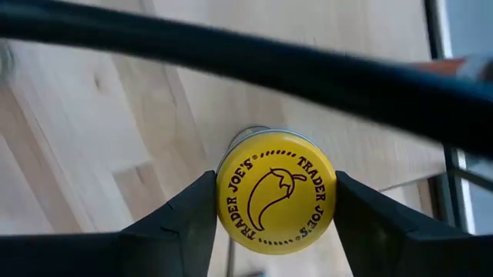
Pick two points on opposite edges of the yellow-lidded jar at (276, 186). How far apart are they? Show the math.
Actual span ≈ 4.5 cm
Opposite edges: (276, 130), (276, 254)
Span in the image = 254 - 130 = 124 px
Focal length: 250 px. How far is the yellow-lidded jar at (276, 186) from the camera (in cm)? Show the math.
Depth = focal length * actual span / span in the image = 250 * 4.5 / 124 = 9.1 cm
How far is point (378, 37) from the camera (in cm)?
18.9
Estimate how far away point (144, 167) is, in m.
0.253
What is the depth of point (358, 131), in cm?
20.5
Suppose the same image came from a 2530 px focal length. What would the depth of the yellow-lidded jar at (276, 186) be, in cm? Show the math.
Depth = focal length * actual span / span in the image = 2530 * 4.5 / 124 = 91.8 cm
